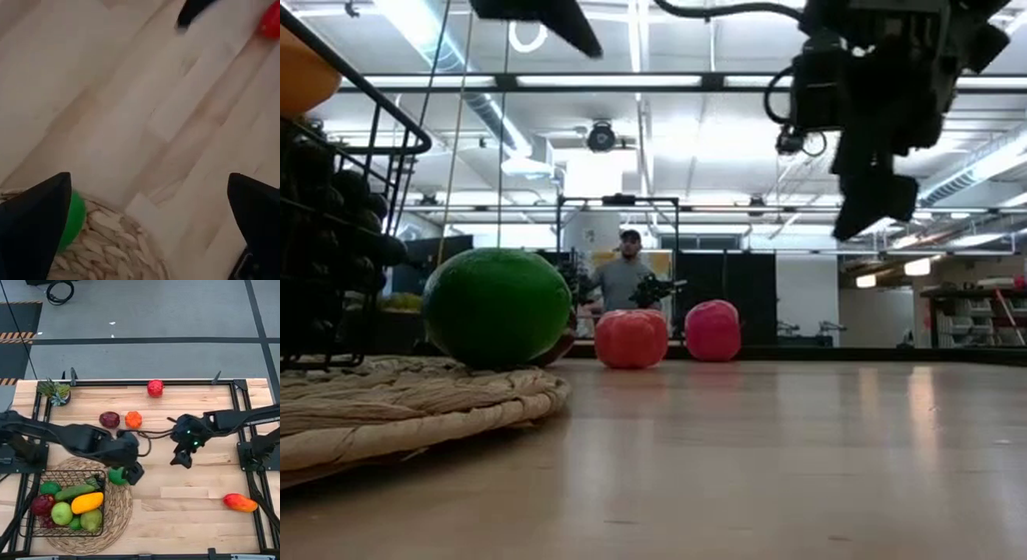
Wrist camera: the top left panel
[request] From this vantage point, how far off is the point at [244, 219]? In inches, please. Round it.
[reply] ~4 in.
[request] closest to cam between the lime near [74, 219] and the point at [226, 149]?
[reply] The lime near [74, 219].
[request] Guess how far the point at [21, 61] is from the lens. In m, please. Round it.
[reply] ~0.30 m.
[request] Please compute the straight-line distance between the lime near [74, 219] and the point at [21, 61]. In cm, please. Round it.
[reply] ~20 cm.
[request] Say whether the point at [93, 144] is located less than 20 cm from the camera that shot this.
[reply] No.
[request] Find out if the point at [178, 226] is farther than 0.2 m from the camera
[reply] Yes.
